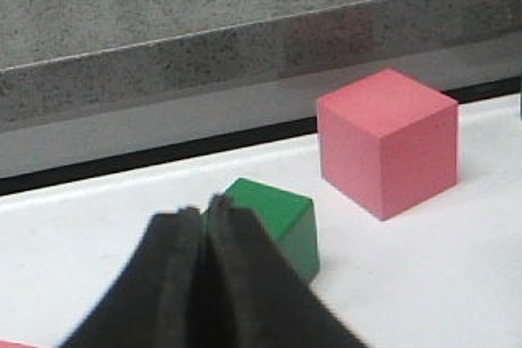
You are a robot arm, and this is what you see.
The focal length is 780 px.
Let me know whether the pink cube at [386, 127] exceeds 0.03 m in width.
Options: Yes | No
Yes
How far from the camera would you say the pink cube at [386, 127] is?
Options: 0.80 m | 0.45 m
0.45 m
